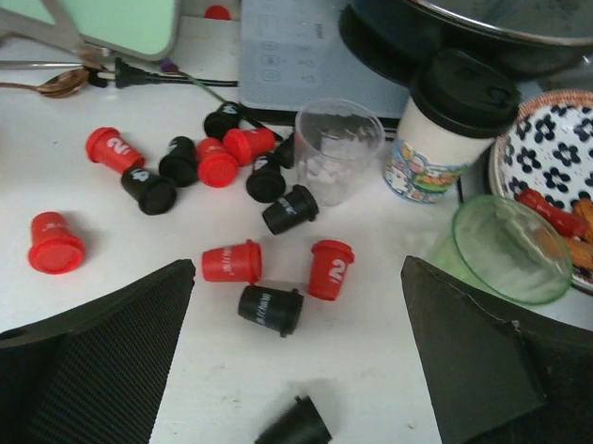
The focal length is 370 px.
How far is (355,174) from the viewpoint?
12.05 inches

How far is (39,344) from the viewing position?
6.7 cm

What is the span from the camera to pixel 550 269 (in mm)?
253

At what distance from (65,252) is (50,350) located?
0.779 ft

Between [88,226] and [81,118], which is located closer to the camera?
[88,226]

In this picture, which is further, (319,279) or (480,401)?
(319,279)

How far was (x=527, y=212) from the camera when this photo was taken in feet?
0.871

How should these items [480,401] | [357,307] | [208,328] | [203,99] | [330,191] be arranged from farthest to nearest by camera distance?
[203,99], [330,191], [357,307], [208,328], [480,401]

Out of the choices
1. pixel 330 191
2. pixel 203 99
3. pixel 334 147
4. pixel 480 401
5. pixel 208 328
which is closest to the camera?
pixel 480 401

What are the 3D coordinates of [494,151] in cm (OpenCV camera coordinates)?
(17.7, -6.3, 32.6)

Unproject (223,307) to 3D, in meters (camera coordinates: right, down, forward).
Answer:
(-0.057, 0.066, 0.286)

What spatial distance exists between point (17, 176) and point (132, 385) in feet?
1.029

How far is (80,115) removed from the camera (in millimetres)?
372

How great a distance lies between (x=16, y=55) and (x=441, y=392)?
516 millimetres

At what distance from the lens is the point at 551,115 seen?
0.366m

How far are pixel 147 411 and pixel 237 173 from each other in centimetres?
25.5

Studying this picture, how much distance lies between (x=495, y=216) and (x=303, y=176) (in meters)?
0.156

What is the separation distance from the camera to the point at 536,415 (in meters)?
0.067

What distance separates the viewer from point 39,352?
6.4cm

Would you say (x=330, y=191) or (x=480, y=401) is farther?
(x=330, y=191)

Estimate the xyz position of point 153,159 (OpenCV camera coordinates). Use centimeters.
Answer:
(-13.7, -6.1, 35.5)

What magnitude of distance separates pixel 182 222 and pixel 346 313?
159 millimetres

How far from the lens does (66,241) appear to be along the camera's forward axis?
0.267m
